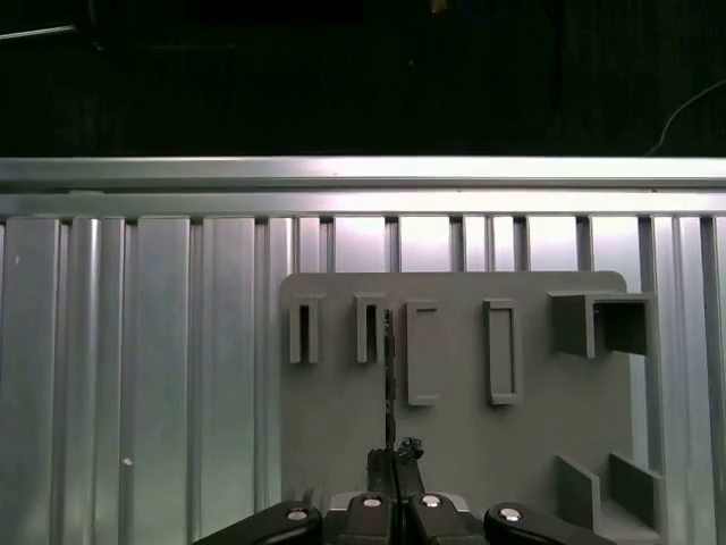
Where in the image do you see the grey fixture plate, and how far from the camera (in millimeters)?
(465, 443), 262 millimeters

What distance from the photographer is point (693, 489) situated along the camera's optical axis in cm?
27.1

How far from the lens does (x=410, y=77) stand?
1.088 m

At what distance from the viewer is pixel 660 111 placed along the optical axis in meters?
1.110

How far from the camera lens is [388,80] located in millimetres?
1086

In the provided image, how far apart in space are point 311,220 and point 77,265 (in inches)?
5.62

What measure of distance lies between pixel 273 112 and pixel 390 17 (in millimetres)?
377

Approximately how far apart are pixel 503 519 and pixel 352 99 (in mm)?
1088

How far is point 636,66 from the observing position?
1.117 meters

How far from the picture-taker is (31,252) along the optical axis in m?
0.267

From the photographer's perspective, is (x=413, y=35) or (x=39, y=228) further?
(x=413, y=35)

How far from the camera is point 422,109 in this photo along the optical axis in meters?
1.082

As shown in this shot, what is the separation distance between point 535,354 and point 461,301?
0.054 m

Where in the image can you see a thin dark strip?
(389, 375)

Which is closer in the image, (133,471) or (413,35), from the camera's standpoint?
(133,471)

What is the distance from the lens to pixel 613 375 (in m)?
0.266

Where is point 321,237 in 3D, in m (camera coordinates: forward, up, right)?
(0.275, 0.025, -0.024)

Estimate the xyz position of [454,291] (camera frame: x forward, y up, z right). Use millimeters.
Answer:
(266, -7, 55)
